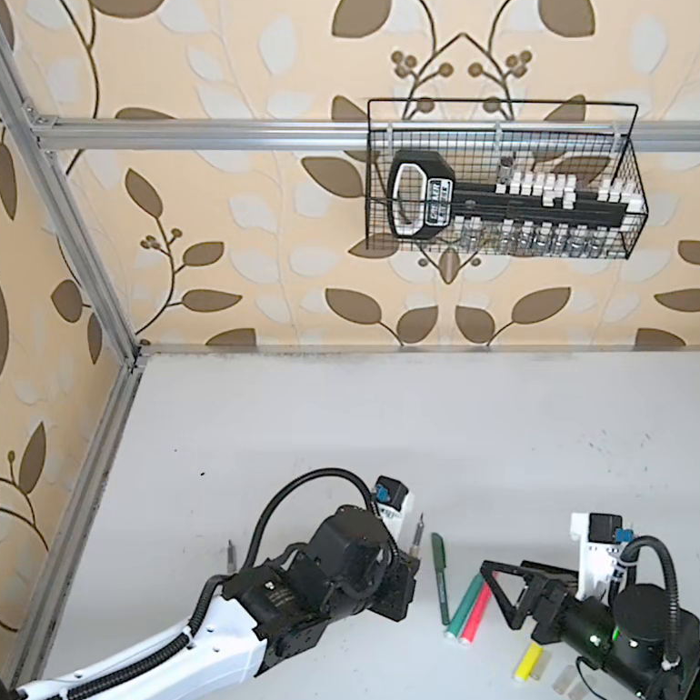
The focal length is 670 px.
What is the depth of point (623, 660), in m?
0.607
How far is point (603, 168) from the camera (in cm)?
97.4
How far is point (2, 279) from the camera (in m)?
0.896
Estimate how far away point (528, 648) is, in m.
0.873
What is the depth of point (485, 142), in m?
0.923
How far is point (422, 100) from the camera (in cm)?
90.8
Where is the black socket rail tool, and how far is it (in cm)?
(525, 211), 83.4 cm
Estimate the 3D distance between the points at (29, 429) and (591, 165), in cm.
89.4
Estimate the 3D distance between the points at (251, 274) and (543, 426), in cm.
55.6
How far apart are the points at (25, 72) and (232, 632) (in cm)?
81.0
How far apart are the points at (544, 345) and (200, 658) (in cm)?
90.8
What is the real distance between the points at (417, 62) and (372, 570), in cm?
65.5
